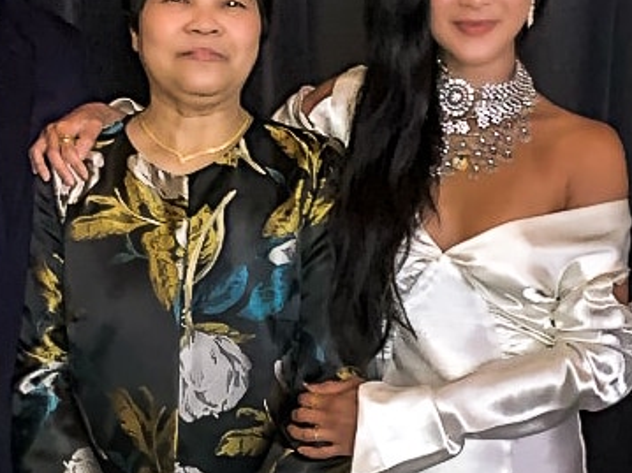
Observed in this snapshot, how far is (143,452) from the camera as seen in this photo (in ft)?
4.44

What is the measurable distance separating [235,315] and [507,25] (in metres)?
0.48

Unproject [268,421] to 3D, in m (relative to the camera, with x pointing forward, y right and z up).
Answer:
(1.37, -0.06, -0.21)

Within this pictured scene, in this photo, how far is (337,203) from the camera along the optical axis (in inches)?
55.4

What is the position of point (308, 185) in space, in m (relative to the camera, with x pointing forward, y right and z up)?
(1.39, -0.01, 0.06)

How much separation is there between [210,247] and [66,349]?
21cm

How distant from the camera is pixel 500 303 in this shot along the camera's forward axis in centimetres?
143

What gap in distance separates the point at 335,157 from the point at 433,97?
0.16 metres

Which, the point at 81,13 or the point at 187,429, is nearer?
the point at 187,429

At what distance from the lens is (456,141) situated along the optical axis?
1501 mm

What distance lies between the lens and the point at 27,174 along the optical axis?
54.9 inches

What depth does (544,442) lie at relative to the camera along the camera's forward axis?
1482 millimetres

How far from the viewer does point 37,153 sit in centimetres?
138

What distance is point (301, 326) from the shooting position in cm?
138

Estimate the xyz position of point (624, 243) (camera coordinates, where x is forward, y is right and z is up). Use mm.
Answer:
(1472, 363, -7)

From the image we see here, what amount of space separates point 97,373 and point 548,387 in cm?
51

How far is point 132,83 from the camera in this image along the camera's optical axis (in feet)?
6.15

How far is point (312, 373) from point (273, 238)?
17cm

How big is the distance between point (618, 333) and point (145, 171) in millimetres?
575

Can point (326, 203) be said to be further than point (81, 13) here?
No

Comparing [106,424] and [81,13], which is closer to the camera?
[106,424]
